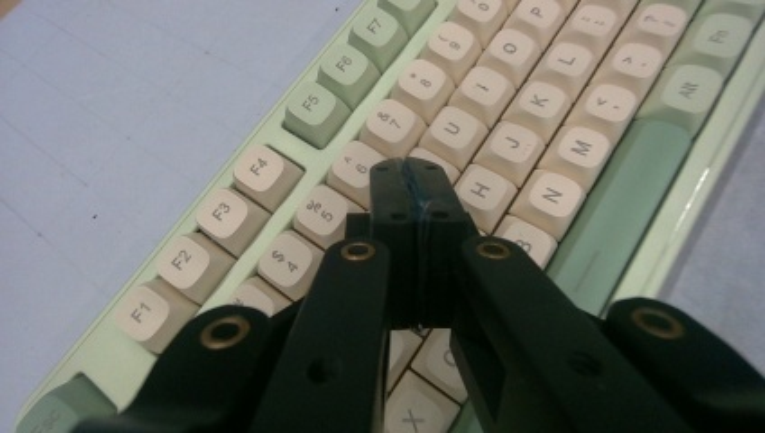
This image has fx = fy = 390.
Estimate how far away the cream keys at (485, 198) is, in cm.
12.0
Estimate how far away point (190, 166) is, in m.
0.18
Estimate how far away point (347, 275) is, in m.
0.07
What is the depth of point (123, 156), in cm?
19.2
